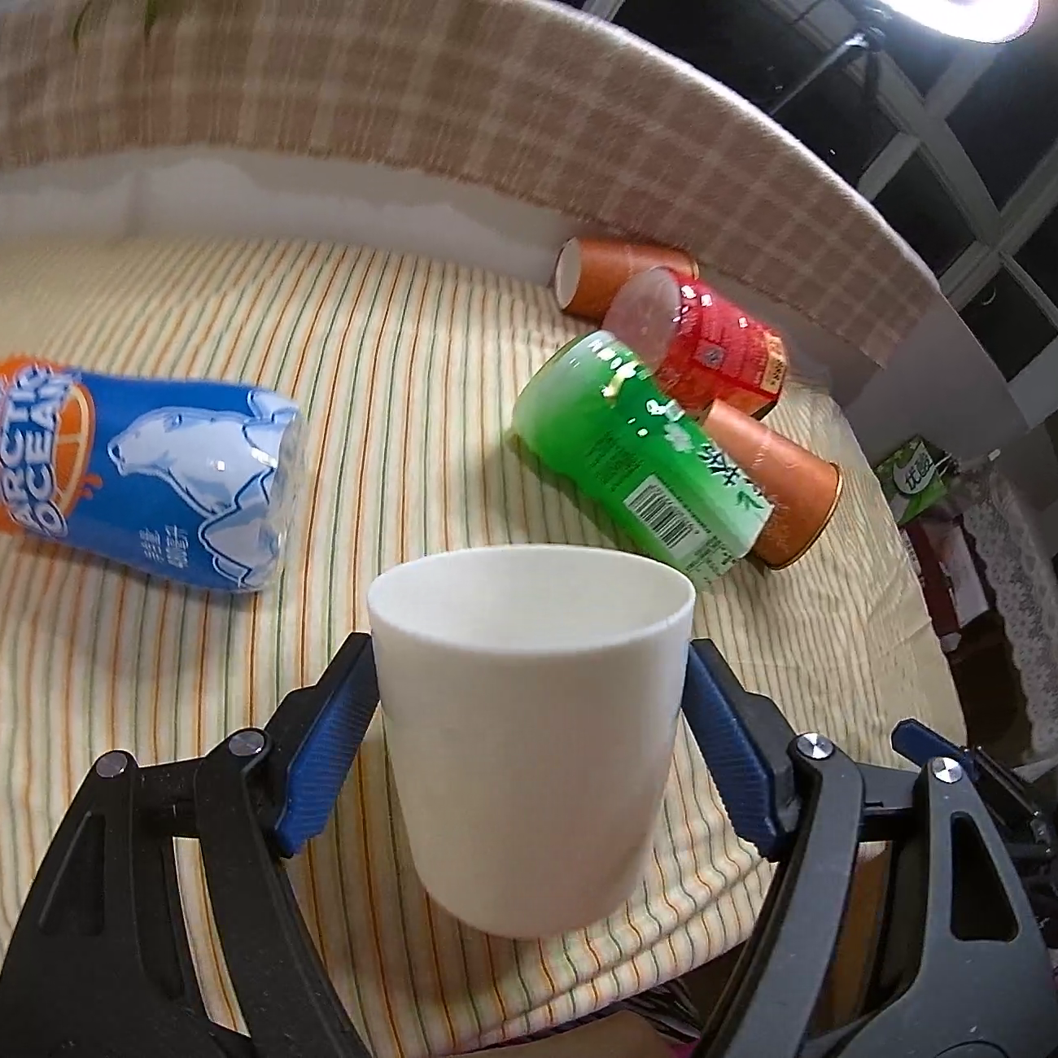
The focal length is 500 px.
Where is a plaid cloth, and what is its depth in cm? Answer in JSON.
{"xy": [544, 104], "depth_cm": 22.0}
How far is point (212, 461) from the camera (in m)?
0.113
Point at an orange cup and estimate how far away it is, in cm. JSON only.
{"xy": [802, 487], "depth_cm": 23.2}
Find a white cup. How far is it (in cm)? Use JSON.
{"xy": [531, 670], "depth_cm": 7.9}
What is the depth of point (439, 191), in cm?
26.8
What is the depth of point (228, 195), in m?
0.228
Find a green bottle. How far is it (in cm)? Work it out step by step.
Position in the image: (594, 413)
Endpoints: (546, 364), (735, 561)
Size in pixels = sqrt((735 - 546)^2 + (561 - 364)^2) = 273 px
True size: about 11.5 cm
Depth = focal length * true size / size in pixels = 500 * 11.5 / 273 = 21.1 cm
